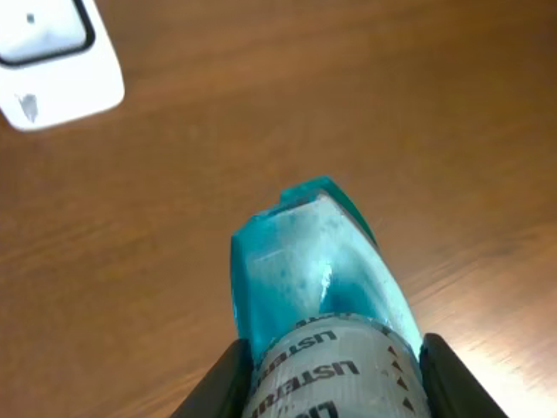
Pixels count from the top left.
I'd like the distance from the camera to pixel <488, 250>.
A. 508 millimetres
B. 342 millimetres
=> A.
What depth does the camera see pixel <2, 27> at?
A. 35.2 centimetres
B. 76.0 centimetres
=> A.
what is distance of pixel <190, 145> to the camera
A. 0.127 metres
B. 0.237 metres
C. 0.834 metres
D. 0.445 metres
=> D.
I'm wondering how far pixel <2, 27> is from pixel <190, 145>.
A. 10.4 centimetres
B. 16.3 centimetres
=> B.
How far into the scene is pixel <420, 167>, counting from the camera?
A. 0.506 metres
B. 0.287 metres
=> A.
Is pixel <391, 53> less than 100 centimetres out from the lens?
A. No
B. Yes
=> B.
